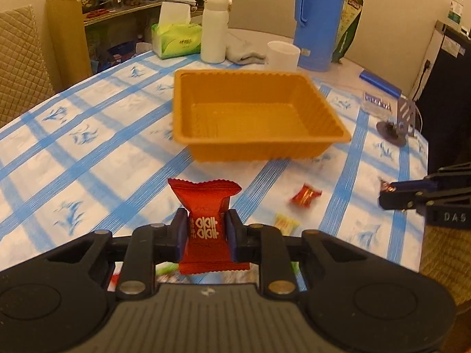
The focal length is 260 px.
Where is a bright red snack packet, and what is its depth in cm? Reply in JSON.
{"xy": [204, 209], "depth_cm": 14.4}
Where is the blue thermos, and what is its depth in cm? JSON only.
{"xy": [318, 11], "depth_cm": 57.4}
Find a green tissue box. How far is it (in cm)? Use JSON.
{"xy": [176, 42], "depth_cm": 64.9}
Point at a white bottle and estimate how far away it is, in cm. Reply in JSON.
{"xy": [214, 26], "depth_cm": 59.1}
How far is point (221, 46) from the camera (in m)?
0.635
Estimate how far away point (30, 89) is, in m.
0.924
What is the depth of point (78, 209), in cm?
31.6
